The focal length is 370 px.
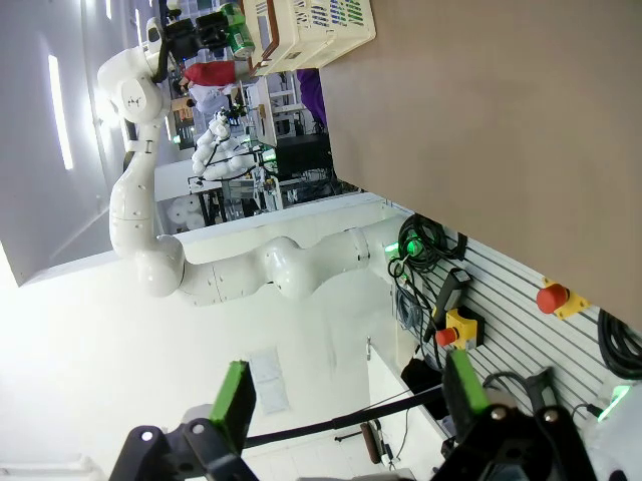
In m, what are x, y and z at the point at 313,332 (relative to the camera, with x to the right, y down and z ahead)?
(0.007, 0.286, 1.291)

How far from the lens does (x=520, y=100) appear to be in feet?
1.183

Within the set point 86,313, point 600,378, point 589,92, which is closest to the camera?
point 589,92

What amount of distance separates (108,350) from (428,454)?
1152 mm

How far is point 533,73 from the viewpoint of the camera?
1.061ft

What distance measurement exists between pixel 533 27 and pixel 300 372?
1282 mm

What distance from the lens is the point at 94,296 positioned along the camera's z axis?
3.713 ft

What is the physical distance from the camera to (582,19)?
220mm

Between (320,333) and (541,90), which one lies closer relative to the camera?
(541,90)

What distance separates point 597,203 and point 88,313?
1.415 m

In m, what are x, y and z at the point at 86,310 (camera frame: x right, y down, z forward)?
(-0.811, 0.208, 1.138)

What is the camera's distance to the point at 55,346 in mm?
1147

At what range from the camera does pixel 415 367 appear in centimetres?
112.8

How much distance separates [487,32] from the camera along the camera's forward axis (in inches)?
14.33

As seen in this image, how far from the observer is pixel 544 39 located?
0.934 ft

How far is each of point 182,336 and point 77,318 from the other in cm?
41.0

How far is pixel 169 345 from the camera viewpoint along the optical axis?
4.024ft

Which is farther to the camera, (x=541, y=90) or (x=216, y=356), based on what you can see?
(x=216, y=356)

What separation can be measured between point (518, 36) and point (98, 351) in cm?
148.9

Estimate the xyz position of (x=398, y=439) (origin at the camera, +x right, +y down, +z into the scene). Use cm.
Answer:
(29.4, 63.2, 110.3)

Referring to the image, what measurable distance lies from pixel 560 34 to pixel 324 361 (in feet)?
4.137

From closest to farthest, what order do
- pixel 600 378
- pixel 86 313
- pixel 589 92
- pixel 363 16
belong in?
pixel 589 92
pixel 600 378
pixel 363 16
pixel 86 313

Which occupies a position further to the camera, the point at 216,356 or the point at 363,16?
the point at 216,356
